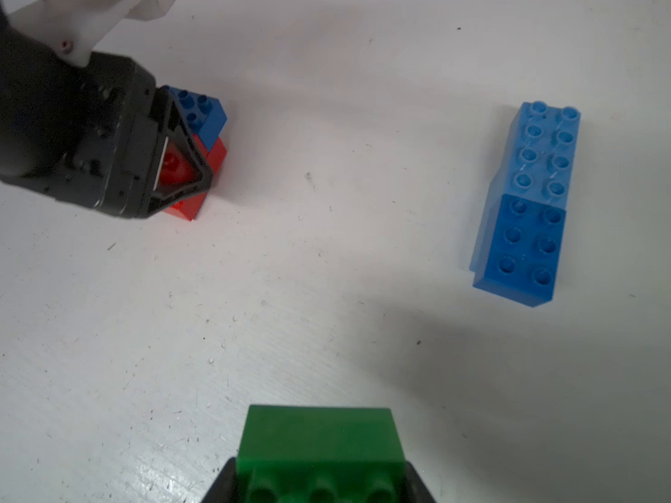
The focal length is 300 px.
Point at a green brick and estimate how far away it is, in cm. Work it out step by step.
Pixel: (320, 458)
Edges: (236, 461), (404, 461)
Apparent span = 404 - 236 = 168 px
Real span ≈ 4.1 cm
Depth = focal length × real span / apparent span = 300 × 4.1 / 168 = 7.3 cm
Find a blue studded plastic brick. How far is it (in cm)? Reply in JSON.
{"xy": [202, 110], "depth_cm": 19.6}
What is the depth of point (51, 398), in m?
0.204
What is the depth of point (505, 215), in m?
0.152
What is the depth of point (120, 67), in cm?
12.9
